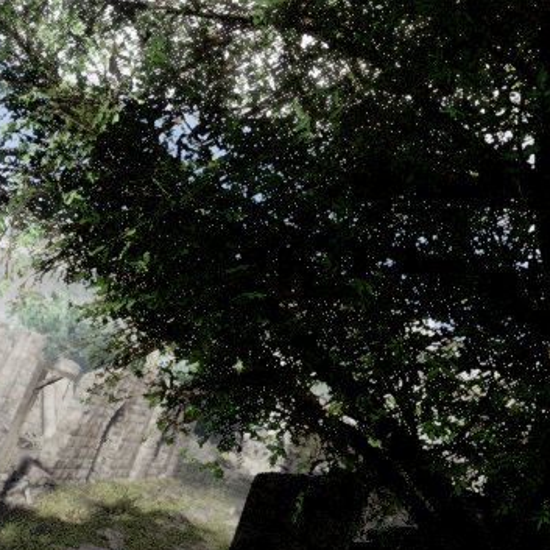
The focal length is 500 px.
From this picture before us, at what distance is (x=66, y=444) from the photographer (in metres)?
19.9

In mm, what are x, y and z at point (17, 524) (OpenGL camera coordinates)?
(-7128, -6889, -12774)

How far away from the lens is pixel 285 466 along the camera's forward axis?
43536 millimetres

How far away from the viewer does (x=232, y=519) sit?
2526cm

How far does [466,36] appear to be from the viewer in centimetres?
214

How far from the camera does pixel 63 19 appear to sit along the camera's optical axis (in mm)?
4091

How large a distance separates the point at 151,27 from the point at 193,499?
26.9 m

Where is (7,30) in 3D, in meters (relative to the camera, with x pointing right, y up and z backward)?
(-2.14, 1.93, -3.85)

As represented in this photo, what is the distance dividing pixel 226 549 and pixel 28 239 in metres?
20.2

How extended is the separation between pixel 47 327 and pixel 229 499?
92.2 feet

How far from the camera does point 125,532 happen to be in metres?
16.5

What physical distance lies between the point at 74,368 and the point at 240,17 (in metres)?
34.1

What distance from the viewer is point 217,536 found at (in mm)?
20502

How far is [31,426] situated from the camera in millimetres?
28331

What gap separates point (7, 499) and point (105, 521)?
3.69 metres

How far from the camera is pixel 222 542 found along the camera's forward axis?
59.7 ft

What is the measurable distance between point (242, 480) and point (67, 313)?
24.1m

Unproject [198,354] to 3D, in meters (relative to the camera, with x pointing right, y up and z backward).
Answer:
(-0.35, -0.36, -2.17)
